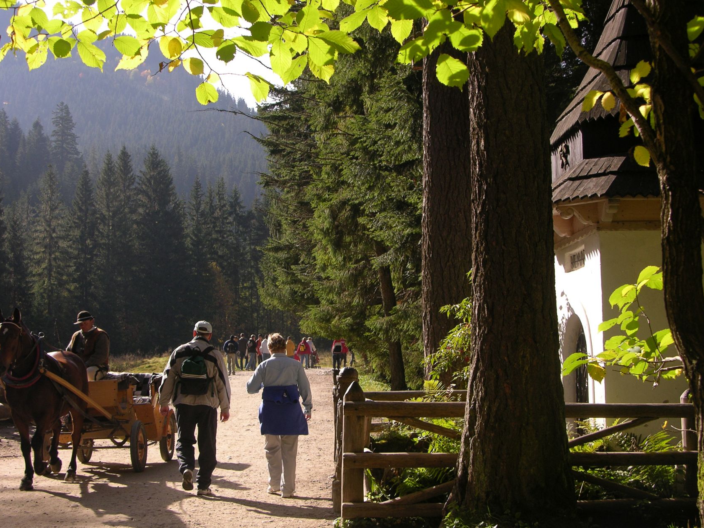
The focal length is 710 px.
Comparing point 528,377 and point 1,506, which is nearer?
point 528,377

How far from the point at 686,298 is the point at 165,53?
10.0 feet

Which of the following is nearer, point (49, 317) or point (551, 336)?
point (551, 336)

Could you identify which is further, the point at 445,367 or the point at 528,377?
the point at 445,367

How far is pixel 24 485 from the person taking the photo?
849 cm

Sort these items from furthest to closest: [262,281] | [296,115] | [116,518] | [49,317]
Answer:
1. [49,317]
2. [262,281]
3. [296,115]
4. [116,518]

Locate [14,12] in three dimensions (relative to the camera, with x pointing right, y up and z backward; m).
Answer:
(-2.06, 1.54, -4.29)

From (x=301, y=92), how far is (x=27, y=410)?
65.4 feet

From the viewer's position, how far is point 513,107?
5385mm

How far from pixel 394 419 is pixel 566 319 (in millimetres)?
5272

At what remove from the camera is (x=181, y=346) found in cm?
850

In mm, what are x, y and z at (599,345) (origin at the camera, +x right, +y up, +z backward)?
(3187, -1050, -9174)

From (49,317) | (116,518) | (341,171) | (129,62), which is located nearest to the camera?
(129,62)

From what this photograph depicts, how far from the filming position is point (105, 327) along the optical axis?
7294 cm

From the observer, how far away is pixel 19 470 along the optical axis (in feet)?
33.7

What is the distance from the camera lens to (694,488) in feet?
19.2

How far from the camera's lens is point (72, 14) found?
391cm

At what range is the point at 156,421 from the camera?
34.6 feet

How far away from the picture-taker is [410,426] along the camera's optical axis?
7.39 m

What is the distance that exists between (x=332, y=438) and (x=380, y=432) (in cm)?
636

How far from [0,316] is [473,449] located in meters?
6.50

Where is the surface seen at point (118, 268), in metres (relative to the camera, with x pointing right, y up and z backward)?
(-26.23, -0.49, -79.00)

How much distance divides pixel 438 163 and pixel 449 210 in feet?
2.14
